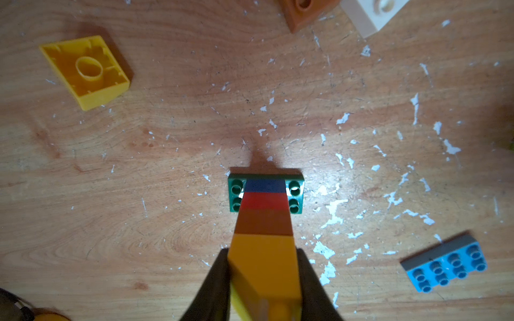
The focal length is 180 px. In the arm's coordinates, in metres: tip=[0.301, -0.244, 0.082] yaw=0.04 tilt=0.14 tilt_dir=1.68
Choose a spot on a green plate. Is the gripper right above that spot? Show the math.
Green plate: pixel (237, 191)
Spot straight below the gripper: (259, 257)
Error right in the picture ≈ -0.020 m
Error up in the picture ≈ 0.003 m
Picture right, in the arm's axes = (cos(yaw), sin(yaw)) = (cos(0.04), sin(0.04)) = (0.999, 0.040)
Picture up, in the arm's axes = (-sin(yaw), cos(yaw)) = (-0.040, 0.999)
Move = error right × picture right + error up × picture up = -0.020 × (0.999, 0.040) + 0.003 × (-0.040, 0.999) = (-0.020, 0.002) m
New position = tip + move = (0.301, -0.244) + (-0.020, 0.002) = (0.281, -0.242) m
Distance to move = √((-0.020)² + 0.002²) = 0.02010 m
Lined up (within 0.02 m)? 0.02010 ≥ 0.02, so no
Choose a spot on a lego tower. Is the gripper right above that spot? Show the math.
Lego tower: pixel (264, 211)
Spot straight below the gripper: (259, 257)
Error right in the picture ≈ 0.003 m
Error up in the picture ≈ 0.013 m
Picture right, in the arm's axes = (cos(yaw), sin(yaw)) = (cos(0.04), sin(0.04)) = (0.999, 0.040)
Picture up, in the arm's axes = (-sin(yaw), cos(yaw)) = (-0.040, 0.999)
Move = error right × picture right + error up × picture up = 0.003 × (0.999, 0.040) + 0.013 × (-0.040, 0.999) = (0.002, 0.013) m
New position = tip + move = (0.301, -0.244) + (0.002, 0.013) = (0.303, -0.231) m
Distance to move = √(0.002² + 0.013²) = 0.013 m
Lined up (within 0.02 m)? 0.013 < 0.02, so yes
